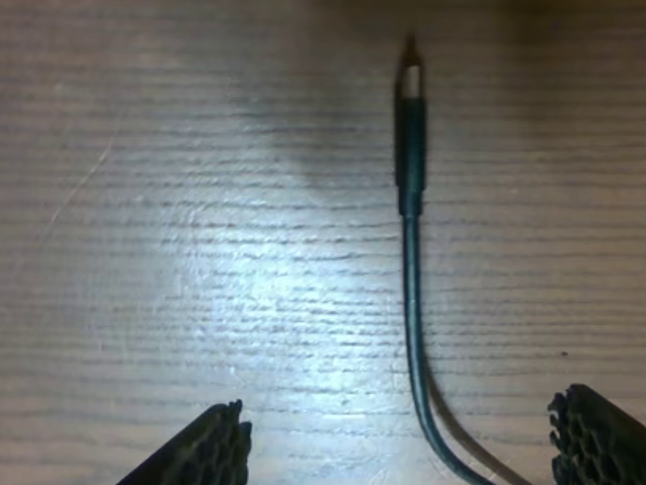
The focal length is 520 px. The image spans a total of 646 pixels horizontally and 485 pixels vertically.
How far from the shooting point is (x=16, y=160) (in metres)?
0.139

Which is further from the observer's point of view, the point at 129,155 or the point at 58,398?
the point at 58,398

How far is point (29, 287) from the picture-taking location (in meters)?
0.155

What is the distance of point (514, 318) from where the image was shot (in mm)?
150

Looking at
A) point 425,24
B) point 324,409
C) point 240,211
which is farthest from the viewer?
point 324,409

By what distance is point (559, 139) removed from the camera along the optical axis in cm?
12.8

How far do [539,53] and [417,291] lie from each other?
7.0 cm

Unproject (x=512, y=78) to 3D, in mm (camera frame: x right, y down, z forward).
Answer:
(47, -40, 123)

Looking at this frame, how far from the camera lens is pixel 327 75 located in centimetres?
12.6

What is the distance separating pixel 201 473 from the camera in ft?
0.279

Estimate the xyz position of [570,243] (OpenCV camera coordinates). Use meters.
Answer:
(0.070, 0.000, 0.139)

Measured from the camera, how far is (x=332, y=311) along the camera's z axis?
153 mm

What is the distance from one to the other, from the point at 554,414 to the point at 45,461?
0.170 meters

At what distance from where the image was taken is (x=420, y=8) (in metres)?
0.118

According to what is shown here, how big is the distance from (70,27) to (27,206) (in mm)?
48

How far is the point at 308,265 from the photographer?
147 millimetres

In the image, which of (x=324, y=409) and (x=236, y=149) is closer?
(x=236, y=149)

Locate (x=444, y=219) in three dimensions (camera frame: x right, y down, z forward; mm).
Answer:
(33, -6, 138)

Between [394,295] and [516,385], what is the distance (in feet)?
0.172

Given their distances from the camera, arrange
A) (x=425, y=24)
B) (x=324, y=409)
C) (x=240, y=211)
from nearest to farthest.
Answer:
(x=425, y=24) < (x=240, y=211) < (x=324, y=409)

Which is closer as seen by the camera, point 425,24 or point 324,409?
point 425,24

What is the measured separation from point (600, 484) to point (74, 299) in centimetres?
14.0
